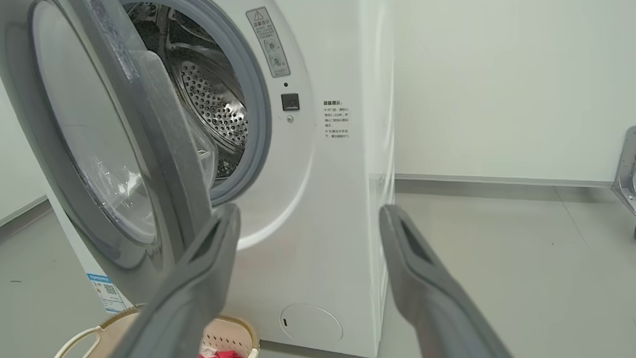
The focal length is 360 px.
Check whether the distance from the camera to the surface at (26, 292) is below 50 in.

Yep.

What's nearer the camera in this picture, the surface at (608, 104) or the surface at (386, 348)?

The closer one is the surface at (386, 348).

please estimate depth for the surface at (621, 329)
(in inches)

Estimated at 25.7 in.

So how far away from us is the surface at (433, 146) in this picture, in inches?

Depth: 42.2 in.

Depth to the surface at (252, 36), please. (in inches)

Its depth is about 17.6 in.

Report the depth value at the surface at (248, 156). (in inches)

Approximately 20.2 in.

Judging from the image, how far is the surface at (248, 156) from the surface at (26, 292), in inches?

approx 34.1 in

